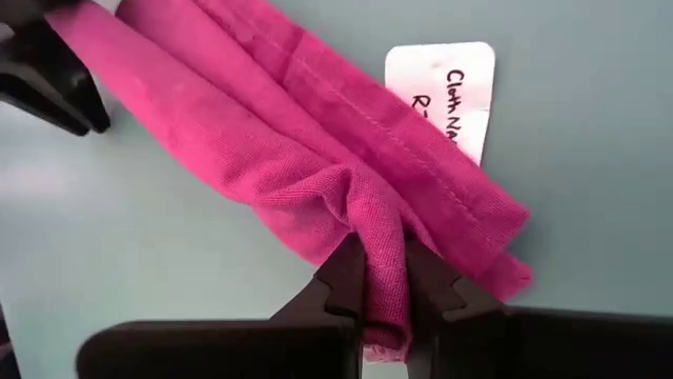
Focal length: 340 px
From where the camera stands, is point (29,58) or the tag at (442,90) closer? the tag at (442,90)
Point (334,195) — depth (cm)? 11.2 cm
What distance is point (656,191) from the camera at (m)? 0.112 m
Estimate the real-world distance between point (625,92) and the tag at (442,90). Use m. 0.062 m
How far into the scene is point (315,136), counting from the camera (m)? 0.141 m
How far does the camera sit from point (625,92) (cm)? 11.7 cm
